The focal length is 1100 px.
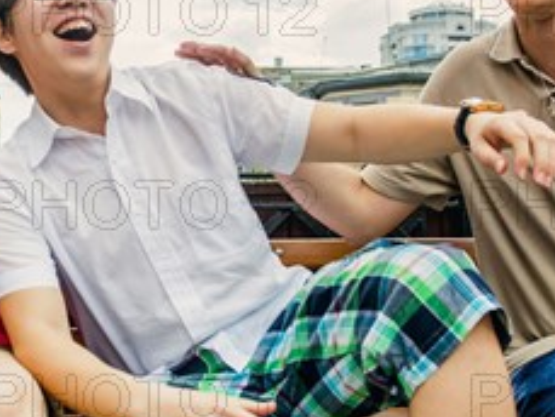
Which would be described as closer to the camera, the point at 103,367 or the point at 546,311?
the point at 103,367

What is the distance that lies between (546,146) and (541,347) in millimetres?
565

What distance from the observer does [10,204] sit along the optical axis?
2347mm

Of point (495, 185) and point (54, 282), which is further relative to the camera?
point (495, 185)

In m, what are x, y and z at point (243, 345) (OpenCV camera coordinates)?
(-0.08, 0.30, 2.42)

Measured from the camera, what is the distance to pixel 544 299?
2.66 meters

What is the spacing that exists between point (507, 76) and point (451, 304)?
2.95 ft

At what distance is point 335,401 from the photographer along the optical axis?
226 cm

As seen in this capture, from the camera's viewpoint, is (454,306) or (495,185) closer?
(454,306)

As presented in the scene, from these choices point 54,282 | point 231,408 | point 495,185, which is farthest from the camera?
point 495,185

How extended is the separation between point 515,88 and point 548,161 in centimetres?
66

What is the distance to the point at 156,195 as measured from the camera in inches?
97.0

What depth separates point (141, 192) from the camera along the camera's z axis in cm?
245

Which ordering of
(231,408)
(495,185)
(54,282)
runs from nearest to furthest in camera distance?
(231,408) → (54,282) → (495,185)

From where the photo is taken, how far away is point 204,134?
256 cm

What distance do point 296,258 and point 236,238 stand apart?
68 cm

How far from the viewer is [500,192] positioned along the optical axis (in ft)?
9.01

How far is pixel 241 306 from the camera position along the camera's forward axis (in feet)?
8.09

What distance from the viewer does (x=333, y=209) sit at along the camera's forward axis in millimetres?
2847

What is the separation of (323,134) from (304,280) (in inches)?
13.8

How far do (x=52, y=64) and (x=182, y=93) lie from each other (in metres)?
0.31

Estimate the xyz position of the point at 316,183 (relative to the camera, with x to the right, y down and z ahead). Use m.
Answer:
(0.10, -0.06, 2.78)

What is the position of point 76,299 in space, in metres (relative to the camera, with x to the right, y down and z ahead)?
(-0.46, 0.21, 2.51)
